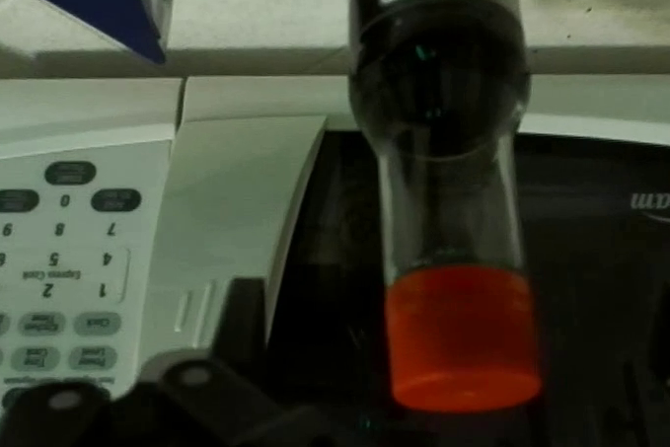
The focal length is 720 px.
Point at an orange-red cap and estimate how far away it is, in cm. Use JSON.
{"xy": [461, 334], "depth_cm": 14.7}
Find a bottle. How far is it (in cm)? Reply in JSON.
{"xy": [439, 79], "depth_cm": 17.4}
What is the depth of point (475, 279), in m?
0.15
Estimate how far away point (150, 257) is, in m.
0.24
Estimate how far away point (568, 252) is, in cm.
27.0
